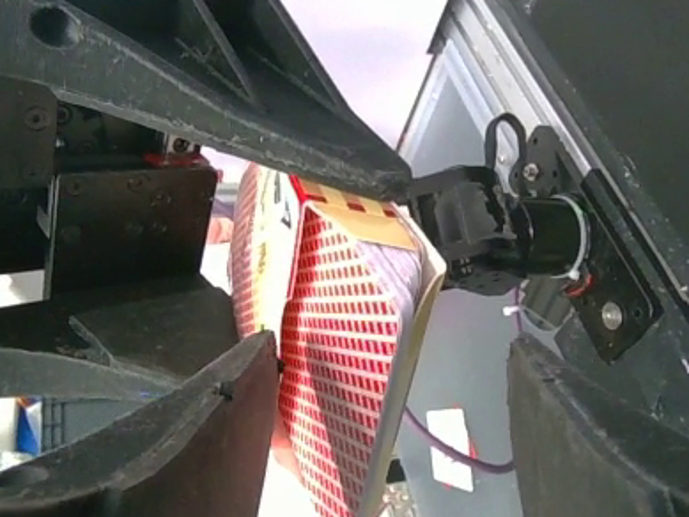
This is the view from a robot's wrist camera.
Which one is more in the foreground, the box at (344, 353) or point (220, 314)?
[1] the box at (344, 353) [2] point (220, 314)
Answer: [1] the box at (344, 353)
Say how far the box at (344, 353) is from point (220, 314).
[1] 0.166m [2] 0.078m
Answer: [2] 0.078m
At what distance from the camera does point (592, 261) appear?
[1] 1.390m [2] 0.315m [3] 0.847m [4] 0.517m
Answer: [4] 0.517m
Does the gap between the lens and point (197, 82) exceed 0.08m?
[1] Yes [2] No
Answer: [1] Yes
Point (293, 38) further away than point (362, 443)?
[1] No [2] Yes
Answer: [2] Yes
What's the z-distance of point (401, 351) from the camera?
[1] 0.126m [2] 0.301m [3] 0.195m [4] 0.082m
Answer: [1] 0.126m
